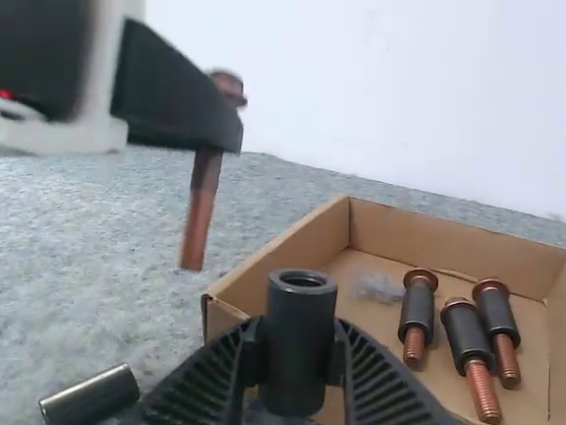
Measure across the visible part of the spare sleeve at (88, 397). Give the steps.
True span ≈ 1.9 cm
Edges: (81, 382), (100, 422)
Apparent span = √((100 − 81)² + (422 − 382)²) = 44 px
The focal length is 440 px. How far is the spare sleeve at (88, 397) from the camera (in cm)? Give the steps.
Depth = focal length × true span ÷ apparent span = 440 × 1.9 ÷ 44 = 19.0 cm
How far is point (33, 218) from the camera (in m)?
0.364
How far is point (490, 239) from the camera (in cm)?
29.0
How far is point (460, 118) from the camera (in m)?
0.419
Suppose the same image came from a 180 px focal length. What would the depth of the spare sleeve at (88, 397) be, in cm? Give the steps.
Depth = focal length × true span ÷ apparent span = 180 × 1.9 ÷ 44 = 7.8 cm
